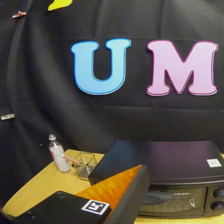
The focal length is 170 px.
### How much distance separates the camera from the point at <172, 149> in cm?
Around 43.5 cm.

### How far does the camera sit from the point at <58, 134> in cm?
Around 93.8 cm.

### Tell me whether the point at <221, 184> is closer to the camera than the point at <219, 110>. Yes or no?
Yes.

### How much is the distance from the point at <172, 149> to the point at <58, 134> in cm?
Around 70.2 cm.

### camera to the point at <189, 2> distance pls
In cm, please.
Around 63.3 cm.

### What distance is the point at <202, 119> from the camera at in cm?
Around 74.6 cm.

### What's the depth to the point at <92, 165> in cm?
Around 69.5 cm.

